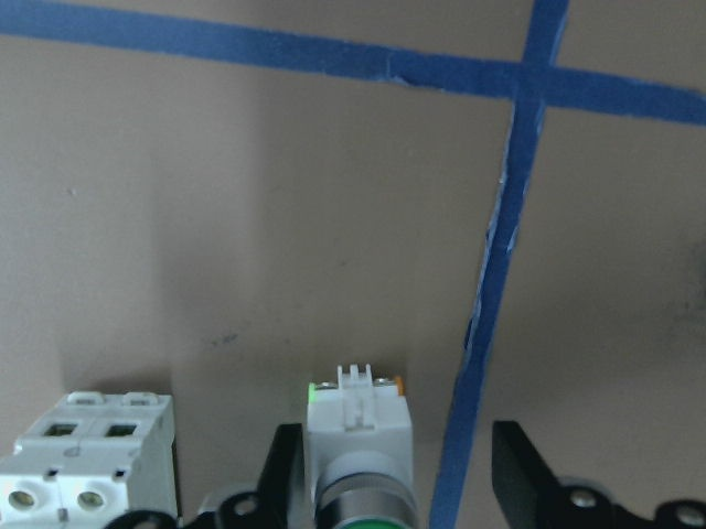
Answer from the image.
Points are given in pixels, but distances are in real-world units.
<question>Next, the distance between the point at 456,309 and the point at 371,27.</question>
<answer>9.0cm.</answer>
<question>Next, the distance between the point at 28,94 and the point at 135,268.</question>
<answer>5.6cm.</answer>
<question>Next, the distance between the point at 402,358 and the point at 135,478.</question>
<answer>8.8cm.</answer>
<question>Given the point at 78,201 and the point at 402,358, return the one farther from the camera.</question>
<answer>The point at 402,358.</answer>
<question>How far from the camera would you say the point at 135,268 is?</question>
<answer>15.9cm.</answer>
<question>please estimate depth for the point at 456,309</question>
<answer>17.0cm.</answer>
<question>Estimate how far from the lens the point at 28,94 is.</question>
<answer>14.1cm.</answer>
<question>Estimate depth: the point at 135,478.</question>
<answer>14.0cm.</answer>
